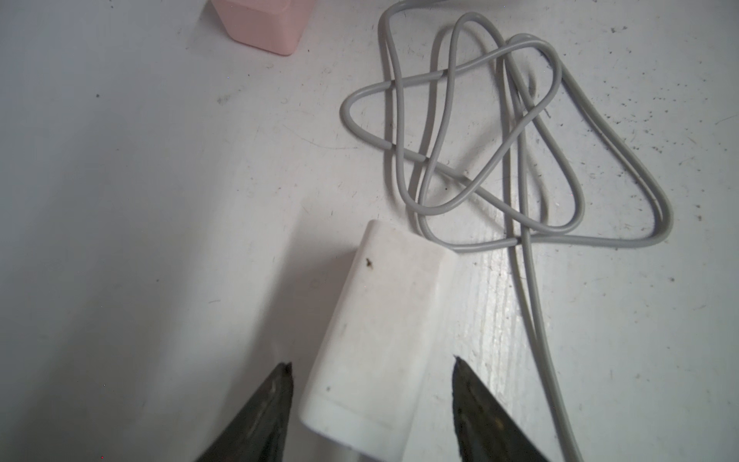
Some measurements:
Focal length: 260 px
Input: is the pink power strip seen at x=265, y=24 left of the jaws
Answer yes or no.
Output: Yes.
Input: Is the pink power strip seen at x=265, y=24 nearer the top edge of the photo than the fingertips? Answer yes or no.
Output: Yes.
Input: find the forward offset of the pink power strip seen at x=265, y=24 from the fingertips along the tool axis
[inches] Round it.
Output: The pink power strip seen at x=265, y=24: 4 inches.
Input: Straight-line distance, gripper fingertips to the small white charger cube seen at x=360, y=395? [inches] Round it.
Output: Approximately 1 inch.
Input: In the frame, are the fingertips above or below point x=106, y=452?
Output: In the frame, the fingertips are above point x=106, y=452.
